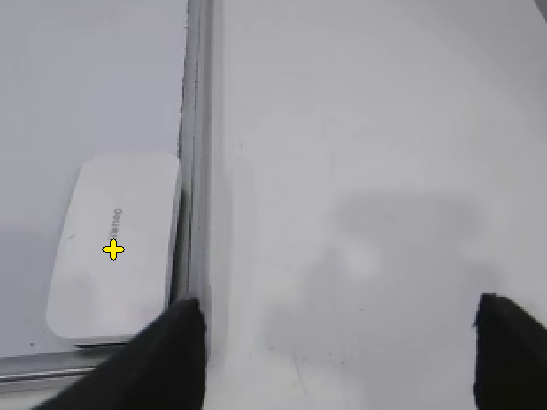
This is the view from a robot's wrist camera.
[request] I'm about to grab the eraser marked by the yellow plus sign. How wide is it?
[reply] Best guess: 6.4 centimeters.
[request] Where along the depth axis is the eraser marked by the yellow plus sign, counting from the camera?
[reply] It's about 30.9 centimeters away.
